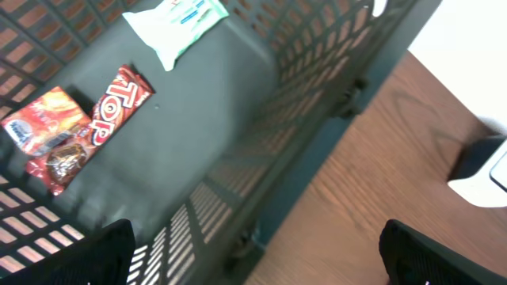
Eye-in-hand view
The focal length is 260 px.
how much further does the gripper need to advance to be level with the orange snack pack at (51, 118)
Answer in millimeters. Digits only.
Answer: 172
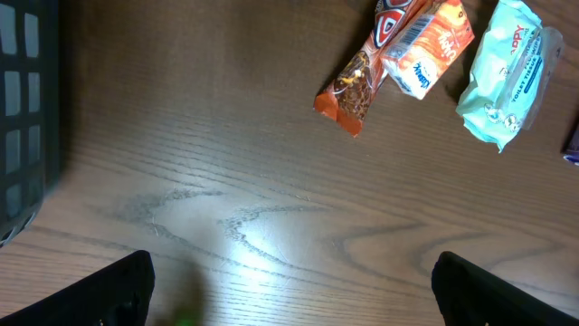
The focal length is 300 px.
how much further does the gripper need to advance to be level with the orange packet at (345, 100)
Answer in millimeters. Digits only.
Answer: 178
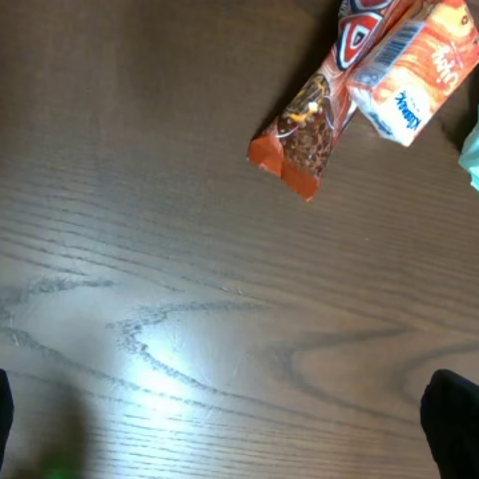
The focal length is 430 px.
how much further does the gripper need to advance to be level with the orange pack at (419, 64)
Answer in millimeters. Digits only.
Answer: 181
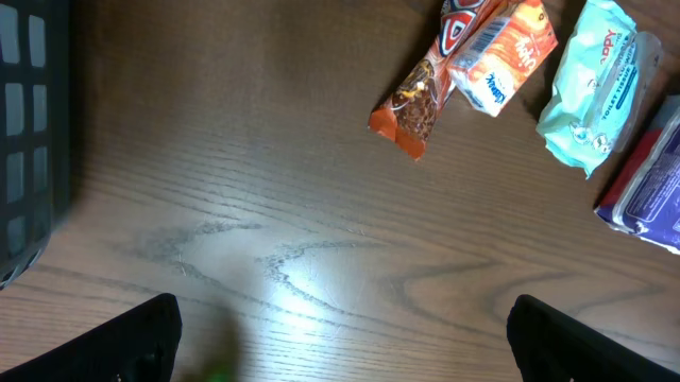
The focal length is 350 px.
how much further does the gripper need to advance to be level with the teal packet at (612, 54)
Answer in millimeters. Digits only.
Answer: 201
